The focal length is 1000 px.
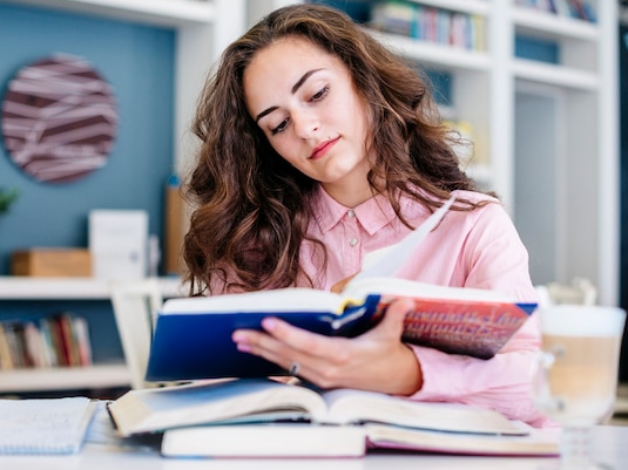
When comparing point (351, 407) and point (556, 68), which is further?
point (556, 68)

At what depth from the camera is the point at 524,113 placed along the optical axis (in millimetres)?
5929

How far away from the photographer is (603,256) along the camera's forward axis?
556 cm

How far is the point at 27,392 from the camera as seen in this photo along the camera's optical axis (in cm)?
367

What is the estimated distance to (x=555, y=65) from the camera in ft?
19.1

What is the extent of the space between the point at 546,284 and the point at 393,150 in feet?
13.8

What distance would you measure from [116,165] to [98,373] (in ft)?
2.88

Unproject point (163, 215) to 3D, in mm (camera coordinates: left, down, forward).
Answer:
(620, -82, 4101)

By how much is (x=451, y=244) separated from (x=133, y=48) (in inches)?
107

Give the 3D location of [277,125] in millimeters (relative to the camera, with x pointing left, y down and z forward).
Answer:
(63, -189, 1718)

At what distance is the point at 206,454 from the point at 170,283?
284cm

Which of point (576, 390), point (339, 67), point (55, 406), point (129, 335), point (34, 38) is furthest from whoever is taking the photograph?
point (34, 38)

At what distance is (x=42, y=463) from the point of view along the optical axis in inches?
37.6

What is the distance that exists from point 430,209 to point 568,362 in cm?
80

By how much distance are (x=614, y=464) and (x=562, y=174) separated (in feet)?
16.4

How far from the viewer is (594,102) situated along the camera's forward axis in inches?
223

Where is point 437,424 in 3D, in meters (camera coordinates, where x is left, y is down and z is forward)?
(-0.13, 0.20, 1.05)

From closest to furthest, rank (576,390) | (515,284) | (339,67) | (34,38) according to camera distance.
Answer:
(576,390)
(515,284)
(339,67)
(34,38)

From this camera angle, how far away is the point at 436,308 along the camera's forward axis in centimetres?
106

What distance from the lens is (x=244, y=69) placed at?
181 cm

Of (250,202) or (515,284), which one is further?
(250,202)

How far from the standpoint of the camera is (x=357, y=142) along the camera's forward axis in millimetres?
1736

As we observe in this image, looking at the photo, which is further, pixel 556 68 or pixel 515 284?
pixel 556 68
